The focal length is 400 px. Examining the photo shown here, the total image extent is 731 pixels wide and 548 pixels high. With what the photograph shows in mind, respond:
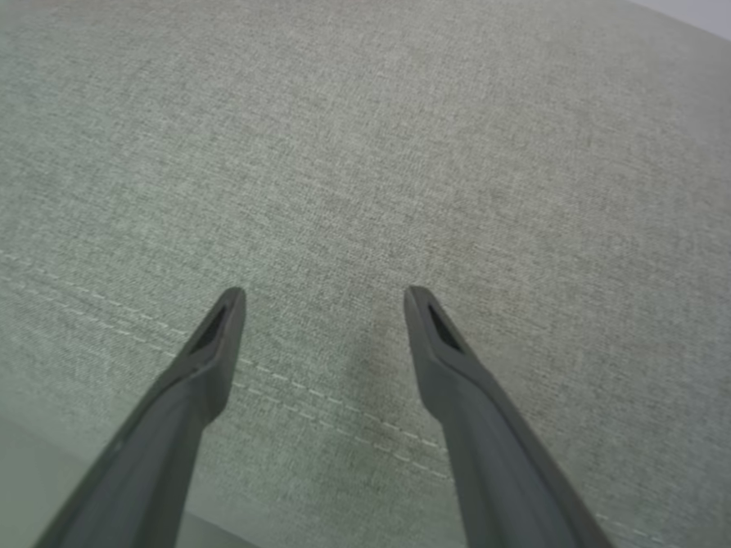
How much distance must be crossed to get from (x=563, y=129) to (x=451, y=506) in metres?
0.16

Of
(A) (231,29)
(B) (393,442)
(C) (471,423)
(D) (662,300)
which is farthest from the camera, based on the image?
(A) (231,29)

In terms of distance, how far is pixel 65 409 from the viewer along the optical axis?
139mm

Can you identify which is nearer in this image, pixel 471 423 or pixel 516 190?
pixel 471 423

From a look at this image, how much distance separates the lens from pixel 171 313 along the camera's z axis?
0.406 feet

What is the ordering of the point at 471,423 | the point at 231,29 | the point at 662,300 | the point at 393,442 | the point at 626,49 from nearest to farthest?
the point at 471,423, the point at 393,442, the point at 662,300, the point at 231,29, the point at 626,49

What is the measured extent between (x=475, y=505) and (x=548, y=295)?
9.2 cm

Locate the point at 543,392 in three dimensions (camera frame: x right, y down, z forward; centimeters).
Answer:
(5.6, 3.8, 13.0)

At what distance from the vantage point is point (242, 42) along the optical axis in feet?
0.59

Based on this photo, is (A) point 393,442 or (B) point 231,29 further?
(B) point 231,29

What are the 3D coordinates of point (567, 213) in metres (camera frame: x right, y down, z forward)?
(0.076, -0.023, 0.160)

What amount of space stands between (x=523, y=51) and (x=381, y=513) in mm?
226

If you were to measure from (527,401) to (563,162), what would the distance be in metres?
0.10

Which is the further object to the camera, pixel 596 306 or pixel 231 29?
pixel 231 29

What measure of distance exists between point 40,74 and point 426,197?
171 mm

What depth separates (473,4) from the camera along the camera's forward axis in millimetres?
241

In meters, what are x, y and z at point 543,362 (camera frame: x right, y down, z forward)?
(0.057, 0.029, 0.134)

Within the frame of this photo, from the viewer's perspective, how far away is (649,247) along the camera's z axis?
15.9 cm

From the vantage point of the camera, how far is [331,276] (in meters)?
0.14

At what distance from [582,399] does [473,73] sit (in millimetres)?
151

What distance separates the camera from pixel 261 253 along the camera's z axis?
134 mm

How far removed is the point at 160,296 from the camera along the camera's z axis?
0.12m

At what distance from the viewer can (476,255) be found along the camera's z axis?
146mm
